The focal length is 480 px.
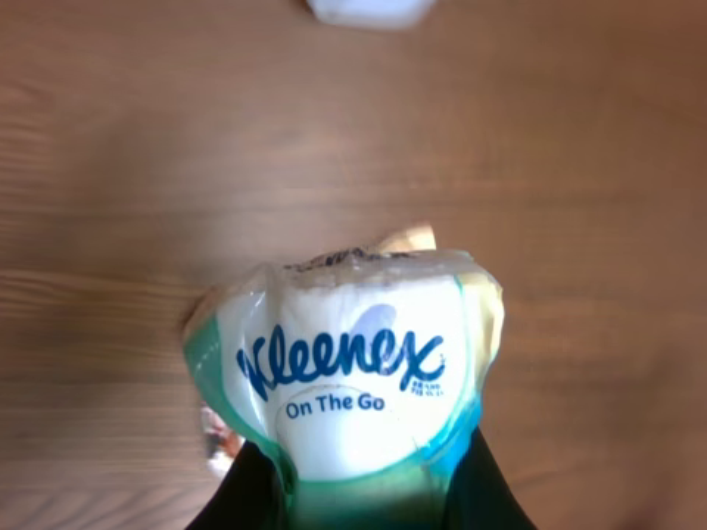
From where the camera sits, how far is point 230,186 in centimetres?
36.1

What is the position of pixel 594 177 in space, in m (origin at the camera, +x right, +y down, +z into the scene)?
(0.234, -0.085, 0.473)

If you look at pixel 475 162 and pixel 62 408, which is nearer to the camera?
pixel 62 408

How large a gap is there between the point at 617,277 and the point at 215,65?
1.404ft

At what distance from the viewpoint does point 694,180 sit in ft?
1.696

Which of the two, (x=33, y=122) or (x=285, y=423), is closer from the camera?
(x=285, y=423)

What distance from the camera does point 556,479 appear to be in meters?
0.487

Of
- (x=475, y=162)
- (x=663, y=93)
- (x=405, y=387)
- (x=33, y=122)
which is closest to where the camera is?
(x=405, y=387)

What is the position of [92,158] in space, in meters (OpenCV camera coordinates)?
(-0.184, -0.075, 0.328)

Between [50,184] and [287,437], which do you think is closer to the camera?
[287,437]

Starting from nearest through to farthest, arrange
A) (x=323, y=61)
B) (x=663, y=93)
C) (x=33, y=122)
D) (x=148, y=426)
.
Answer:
(x=33, y=122), (x=148, y=426), (x=323, y=61), (x=663, y=93)

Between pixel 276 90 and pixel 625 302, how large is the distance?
1.320 ft

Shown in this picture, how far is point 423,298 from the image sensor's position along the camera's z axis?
73mm

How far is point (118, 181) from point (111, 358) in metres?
0.128

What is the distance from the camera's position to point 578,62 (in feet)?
1.497

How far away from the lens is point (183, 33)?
1.122ft

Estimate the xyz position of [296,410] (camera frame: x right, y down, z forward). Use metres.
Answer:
(-0.008, 0.021, 0.069)

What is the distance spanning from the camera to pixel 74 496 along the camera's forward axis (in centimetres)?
34.0

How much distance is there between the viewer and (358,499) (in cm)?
6.7

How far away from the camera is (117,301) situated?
0.340m

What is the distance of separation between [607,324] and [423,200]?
0.797ft

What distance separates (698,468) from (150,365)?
1.977 feet

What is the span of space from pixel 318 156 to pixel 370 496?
0.337 m
